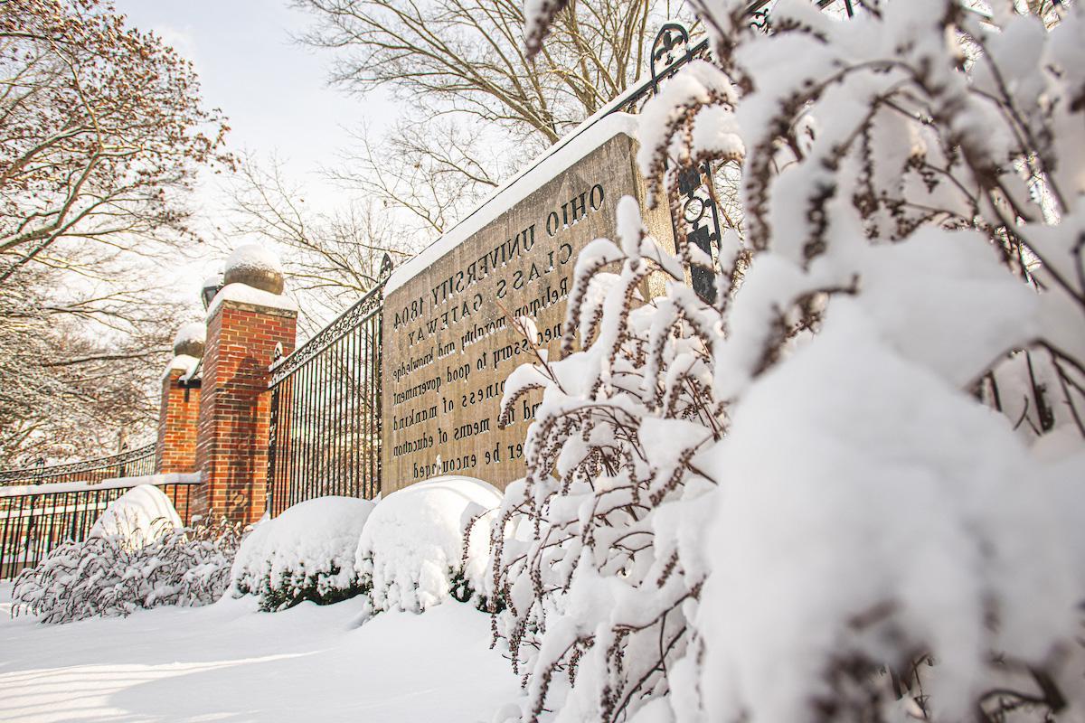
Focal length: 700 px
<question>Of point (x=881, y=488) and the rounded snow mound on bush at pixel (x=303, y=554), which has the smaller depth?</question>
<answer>point (x=881, y=488)</answer>
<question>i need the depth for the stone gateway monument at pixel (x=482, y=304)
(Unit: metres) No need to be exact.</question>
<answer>4.71</answer>
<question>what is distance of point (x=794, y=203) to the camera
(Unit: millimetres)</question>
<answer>1509</answer>
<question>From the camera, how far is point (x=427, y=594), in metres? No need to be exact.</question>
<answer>3.51</answer>
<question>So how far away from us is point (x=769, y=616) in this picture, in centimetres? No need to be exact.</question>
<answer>136</answer>
